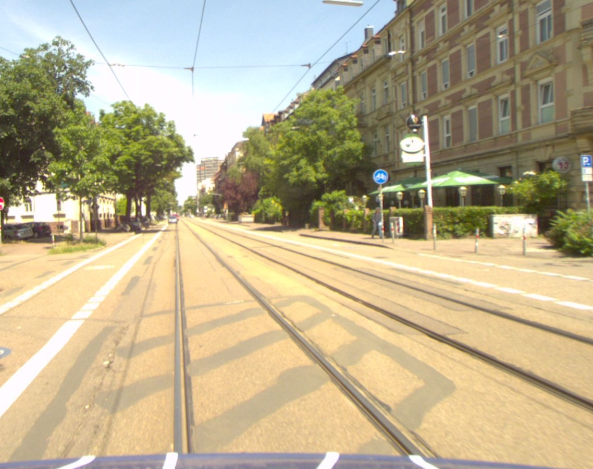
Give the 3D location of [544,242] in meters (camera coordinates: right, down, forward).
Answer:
(9.26, 0.26, 22.17)

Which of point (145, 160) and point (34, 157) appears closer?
point (34, 157)

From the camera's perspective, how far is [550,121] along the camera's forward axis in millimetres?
25268

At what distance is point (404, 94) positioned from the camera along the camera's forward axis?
38.1 metres

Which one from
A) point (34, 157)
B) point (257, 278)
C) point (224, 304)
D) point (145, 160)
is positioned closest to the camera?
point (224, 304)

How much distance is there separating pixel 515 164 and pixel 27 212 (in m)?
38.9

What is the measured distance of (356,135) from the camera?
38385mm

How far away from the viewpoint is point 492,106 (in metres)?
28.8

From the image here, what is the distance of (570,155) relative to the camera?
24.0 m

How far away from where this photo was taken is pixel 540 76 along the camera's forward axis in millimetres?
25208

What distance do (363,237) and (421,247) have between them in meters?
6.51

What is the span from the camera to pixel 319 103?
3886 centimetres

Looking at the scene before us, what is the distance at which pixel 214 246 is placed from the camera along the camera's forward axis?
76.2ft

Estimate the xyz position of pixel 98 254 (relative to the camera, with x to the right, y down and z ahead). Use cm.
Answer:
(-898, 93, 2000)

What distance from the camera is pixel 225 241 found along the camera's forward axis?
26368mm

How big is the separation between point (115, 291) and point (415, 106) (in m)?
30.7

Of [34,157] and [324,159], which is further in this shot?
[324,159]

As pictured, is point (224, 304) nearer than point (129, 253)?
Yes

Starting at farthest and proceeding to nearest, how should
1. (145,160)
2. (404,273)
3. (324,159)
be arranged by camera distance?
(324,159), (145,160), (404,273)

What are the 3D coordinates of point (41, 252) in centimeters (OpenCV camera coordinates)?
(-1284, 96, 2158)

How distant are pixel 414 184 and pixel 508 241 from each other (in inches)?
363

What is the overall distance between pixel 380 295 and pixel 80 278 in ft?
25.7

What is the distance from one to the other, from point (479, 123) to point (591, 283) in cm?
1929
